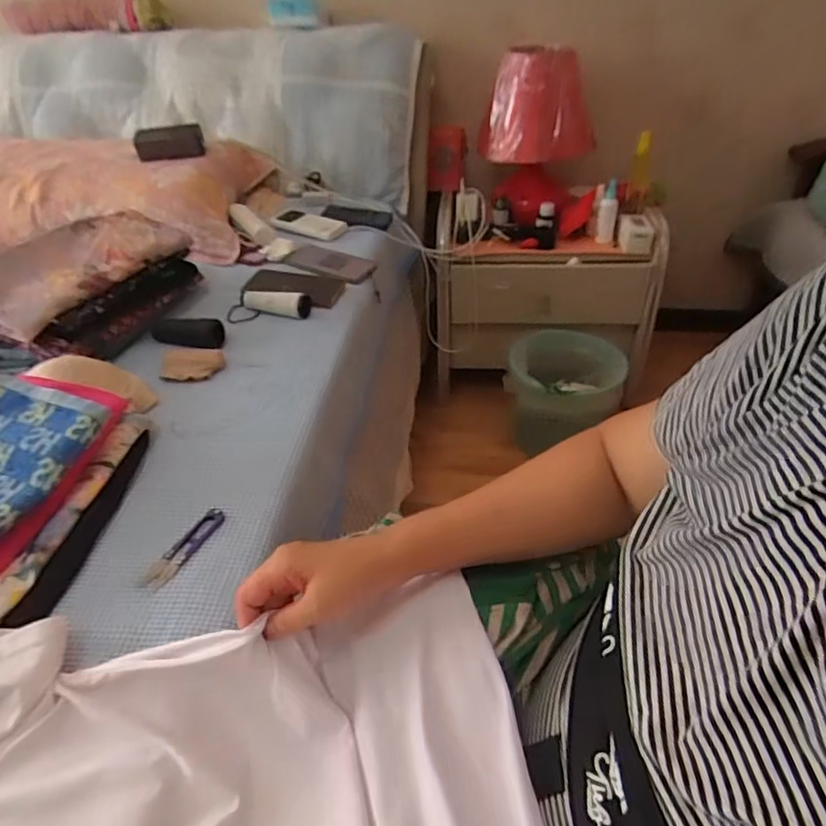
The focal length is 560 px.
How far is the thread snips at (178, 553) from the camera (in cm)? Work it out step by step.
Edges: (146, 587), (222, 511)
True span ≈ 10.6 cm
Apparent span = √((222 - 146)² + (587 - 511)²) = 107 px
Depth = focal length · true span / apparent span = 560 · 10.6 / 107 = 55.5 cm
